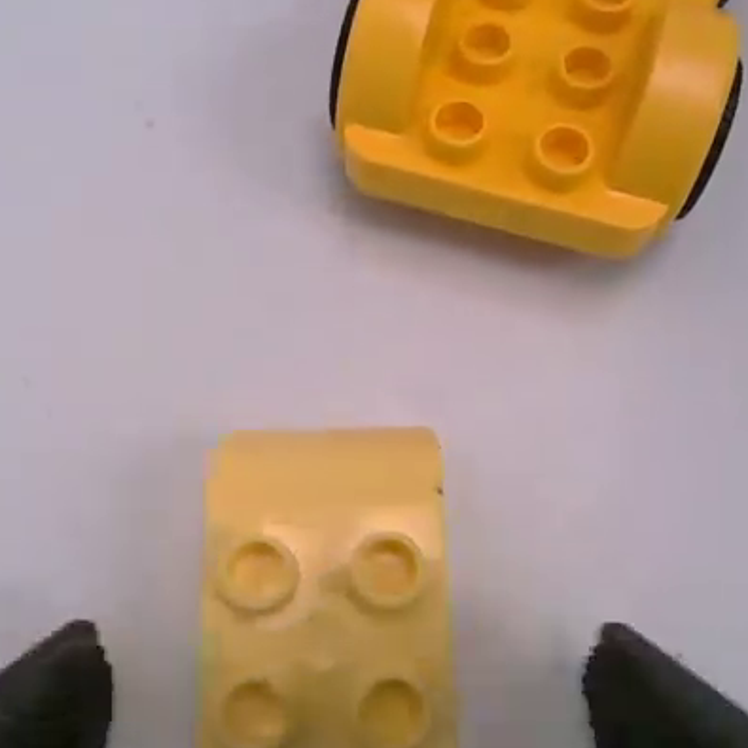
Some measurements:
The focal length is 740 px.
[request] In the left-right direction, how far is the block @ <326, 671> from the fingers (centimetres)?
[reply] left by 0.2cm
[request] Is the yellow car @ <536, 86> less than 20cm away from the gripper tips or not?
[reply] yes
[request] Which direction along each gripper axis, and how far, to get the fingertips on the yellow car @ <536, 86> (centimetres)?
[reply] right by 3.1cm / up by 6.5cm / forward by 5.6cm
